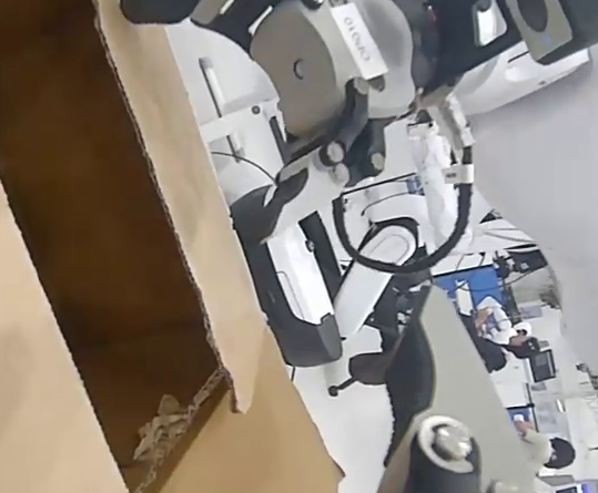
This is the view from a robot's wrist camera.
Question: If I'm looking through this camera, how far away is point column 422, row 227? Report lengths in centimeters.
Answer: 200.0 centimeters

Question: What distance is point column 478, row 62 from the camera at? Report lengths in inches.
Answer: 11.0 inches

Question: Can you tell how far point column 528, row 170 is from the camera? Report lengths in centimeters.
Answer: 41.7 centimeters

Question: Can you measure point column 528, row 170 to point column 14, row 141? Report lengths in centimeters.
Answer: 35.7 centimeters

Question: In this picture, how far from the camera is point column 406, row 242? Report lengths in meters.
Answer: 2.005 meters

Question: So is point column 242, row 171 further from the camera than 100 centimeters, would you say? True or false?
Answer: true

